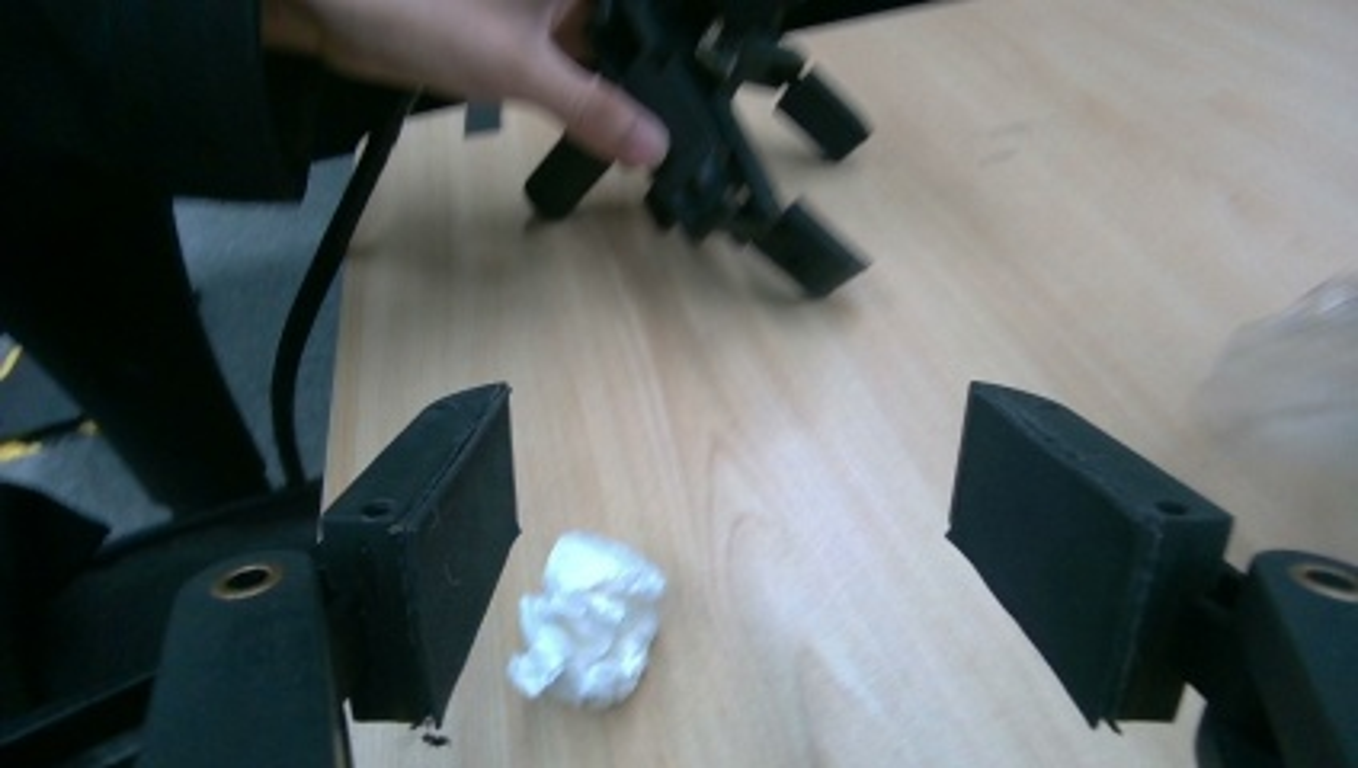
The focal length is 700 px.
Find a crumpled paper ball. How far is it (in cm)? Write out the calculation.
Location: (590, 619)
Edge pixels: (572, 703), (603, 539)
Span in pixels = √((603 − 572)² + (703 − 539)²) = 167 px
Real span ≈ 3.9 cm
Distance from the camera = focal length × real span / span in pixels = 700 × 3.9 / 167 = 16.3 cm
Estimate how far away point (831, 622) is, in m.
0.184
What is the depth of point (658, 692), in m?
0.178
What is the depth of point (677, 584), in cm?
19.7
